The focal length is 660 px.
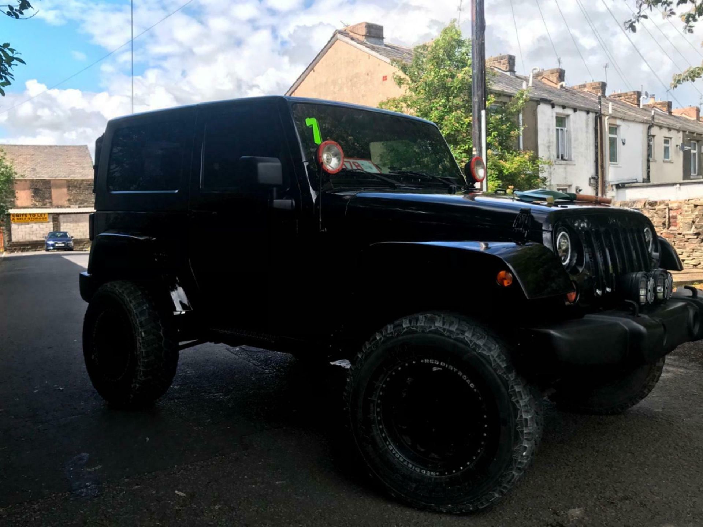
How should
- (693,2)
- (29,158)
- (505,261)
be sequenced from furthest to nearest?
(29,158)
(693,2)
(505,261)

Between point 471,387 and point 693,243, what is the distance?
13.6 meters

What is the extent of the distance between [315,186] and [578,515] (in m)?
2.09

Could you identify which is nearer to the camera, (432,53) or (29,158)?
(432,53)

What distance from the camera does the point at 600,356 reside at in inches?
113

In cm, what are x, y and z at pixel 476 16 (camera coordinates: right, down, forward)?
(243, -481, 1293)

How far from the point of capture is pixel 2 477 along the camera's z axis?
11.7 feet

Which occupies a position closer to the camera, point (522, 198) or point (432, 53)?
point (522, 198)

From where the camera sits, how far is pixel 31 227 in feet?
170

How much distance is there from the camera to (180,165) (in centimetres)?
437

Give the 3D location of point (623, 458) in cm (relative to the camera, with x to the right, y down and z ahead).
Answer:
(149, 107, 364)

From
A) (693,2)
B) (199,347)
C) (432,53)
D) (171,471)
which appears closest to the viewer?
(171,471)

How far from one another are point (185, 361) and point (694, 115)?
161 feet

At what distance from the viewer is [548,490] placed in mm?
3242

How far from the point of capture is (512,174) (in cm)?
1995

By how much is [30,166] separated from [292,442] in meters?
62.4

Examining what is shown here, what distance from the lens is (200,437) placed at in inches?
162

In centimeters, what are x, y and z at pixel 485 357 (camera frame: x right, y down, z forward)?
(58, 41, 288)

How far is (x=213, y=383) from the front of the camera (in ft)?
18.0

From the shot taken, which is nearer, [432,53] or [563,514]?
[563,514]

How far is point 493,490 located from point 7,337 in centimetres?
738

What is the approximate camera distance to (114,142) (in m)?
5.03

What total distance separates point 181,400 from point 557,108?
87.0 feet
